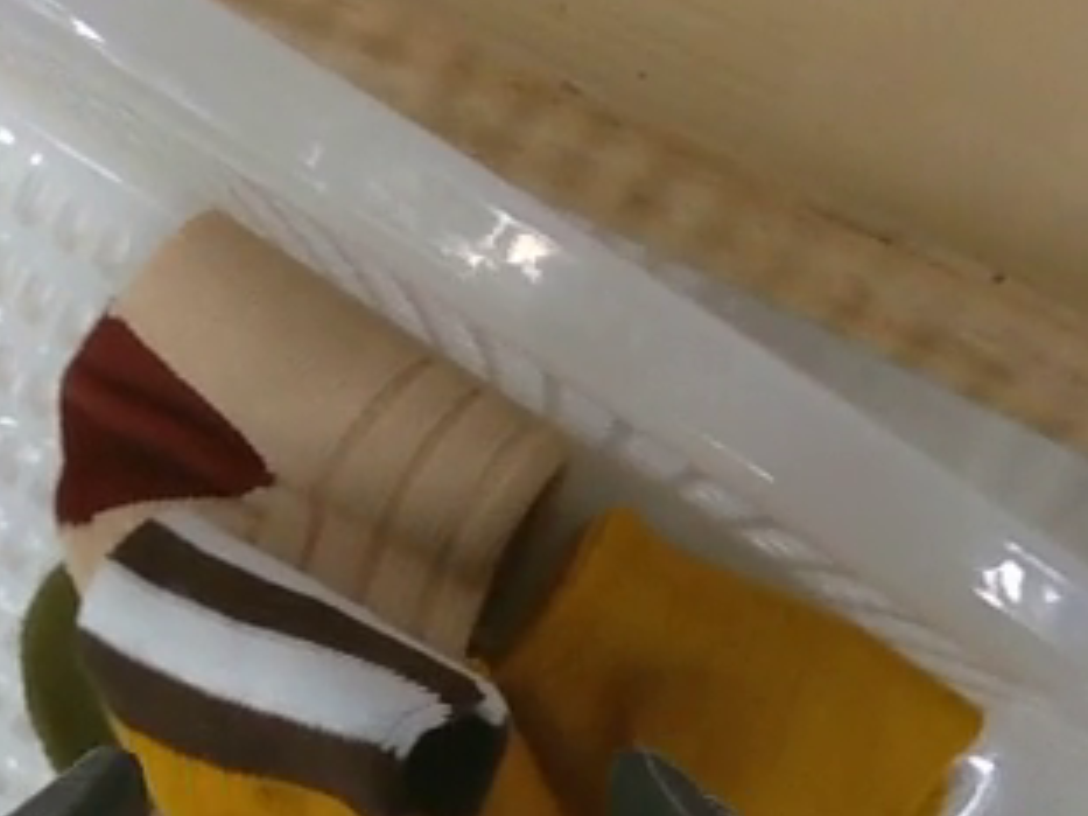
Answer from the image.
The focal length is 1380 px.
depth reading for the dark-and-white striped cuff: 20 centimeters.
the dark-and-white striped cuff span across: 3 centimeters.
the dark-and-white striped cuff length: 7 centimeters.
